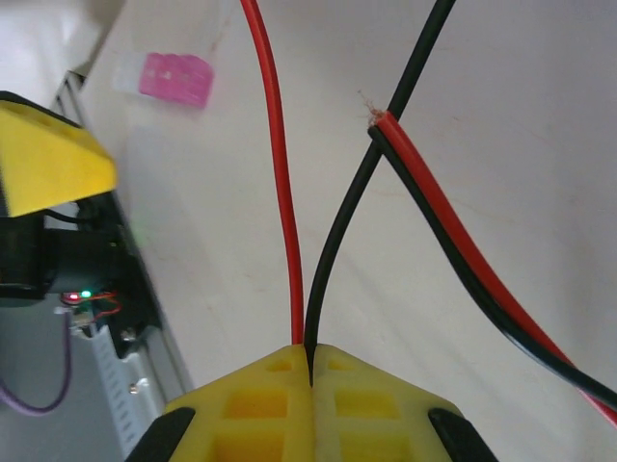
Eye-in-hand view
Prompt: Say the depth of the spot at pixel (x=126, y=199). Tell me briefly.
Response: The depth at the spot at pixel (x=126, y=199) is 40.7 cm.

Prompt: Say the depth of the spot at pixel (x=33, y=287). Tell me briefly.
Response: The depth at the spot at pixel (x=33, y=287) is 31.2 cm.

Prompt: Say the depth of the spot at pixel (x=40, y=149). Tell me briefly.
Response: The depth at the spot at pixel (x=40, y=149) is 18.0 cm.

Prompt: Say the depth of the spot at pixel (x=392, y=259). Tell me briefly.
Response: The depth at the spot at pixel (x=392, y=259) is 22.1 cm.

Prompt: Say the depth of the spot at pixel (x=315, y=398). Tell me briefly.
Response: The depth at the spot at pixel (x=315, y=398) is 6.7 cm.

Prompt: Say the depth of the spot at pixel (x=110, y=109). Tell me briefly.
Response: The depth at the spot at pixel (x=110, y=109) is 44.9 cm.

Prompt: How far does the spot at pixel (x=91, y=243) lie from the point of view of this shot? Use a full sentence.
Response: The spot at pixel (x=91, y=243) has a depth from the camera of 35.9 cm.

